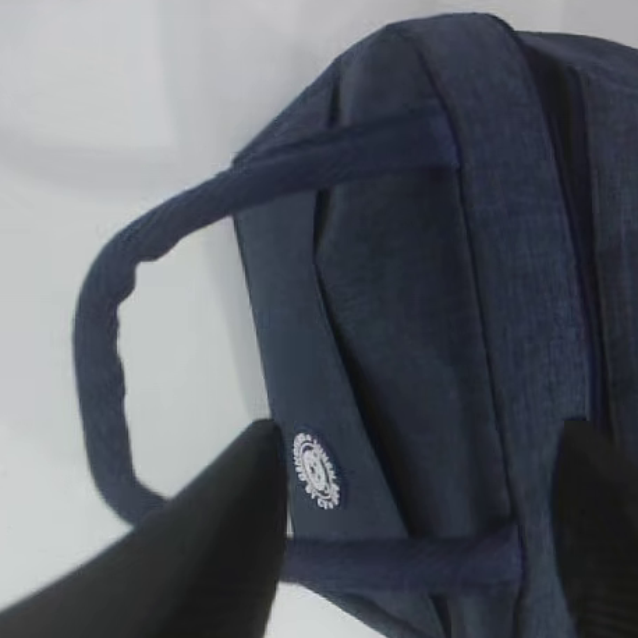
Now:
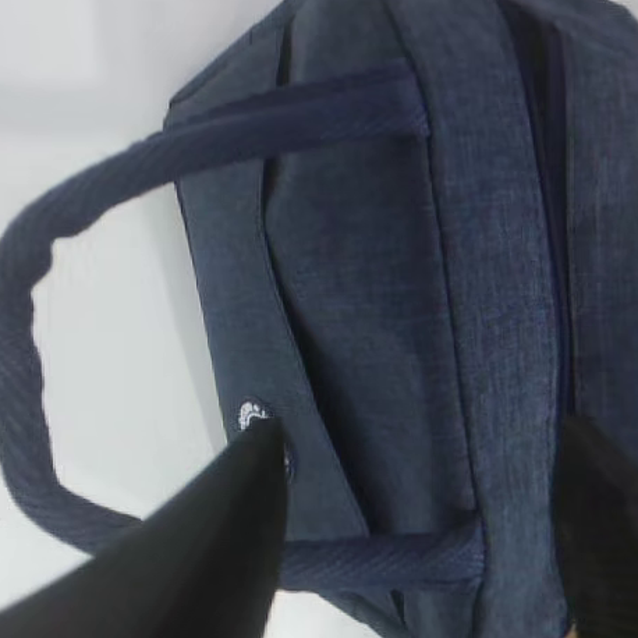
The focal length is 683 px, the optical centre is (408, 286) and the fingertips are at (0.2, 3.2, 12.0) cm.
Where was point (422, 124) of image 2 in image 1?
[453, 157]
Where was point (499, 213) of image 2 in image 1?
[527, 236]
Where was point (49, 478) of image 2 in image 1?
[128, 470]
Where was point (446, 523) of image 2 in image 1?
[483, 526]
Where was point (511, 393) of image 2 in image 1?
[544, 406]
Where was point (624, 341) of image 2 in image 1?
out of view
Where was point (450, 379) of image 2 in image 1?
[484, 389]
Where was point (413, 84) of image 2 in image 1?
[444, 120]
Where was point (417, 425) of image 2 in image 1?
[454, 434]
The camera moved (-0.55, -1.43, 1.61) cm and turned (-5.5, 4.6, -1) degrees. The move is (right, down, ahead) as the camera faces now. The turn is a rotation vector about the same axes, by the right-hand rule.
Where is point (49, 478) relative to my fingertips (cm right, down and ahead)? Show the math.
In image 1: (128, 470)
Lens distortion: small
Corrected for the turn = (128, 470) rotated by (5.5, -4.6, 1) degrees = (66, 401)
Parallax in y = 401 - 478 = -77 px
Pixels from centre = 401 - 286 = 115 px
Depth = (focal length * move down - pixels from centre * move ahead) / parallax = (683 * (-1.43) - 115 * 1.61) / (-77) = (-976.69 - 185.15) / (-77) = -1161.84 / (-77) = 15.1 cm
Right of the camera = (x - centre x) * depth / focal length = (49 - 408) * 15.1 / 683 = -7.9 cm
Down from the camera = (y - centre y) * depth / focal length = (478 - 286) * 15.1 / 683 = 4.2 cm
Offset = (right, down, depth) - fingertips = (-7.9, 4.2, 15.1) - (0.2, 3.2, 12.0) = (-8.1, 1.0, 3.1) cm
Would closing now pinch that exact spot? no
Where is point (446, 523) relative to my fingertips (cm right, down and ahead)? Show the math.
In image 1: (483, 526)
Lens distortion: small
Corrected for the turn = (483, 526) rotated by (5.5, -4.6, 1) degrees = (423, 454)
Parallax in y = 454 - 523 = -69 px
Pixels from centre = 454 - 286 = 168 px
Depth = (focal length * move down - pixels from centre * move ahead) / parallax = (683 * (-1.43) - 168 * 1.61) / (-69) = (-976.69 - 270.48) / (-69) = -1247.17 / (-69) = 18.1 cm
Right of the camera = (x - centre x) * depth / focal length = (446 - 408) * 18.1 / 683 = 1.0 cm
Down from the camera = (y - centre y) * depth / focal length = (523 - 286) * 18.1 / 683 = 6.3 cm
Offset = (right, down, depth) - fingertips = (1.0, 6.3, 18.1) - (0.2, 3.2, 12.0) = (0.8, 3.1, 6.1) cm
Would closing now pinch that exact spot? no
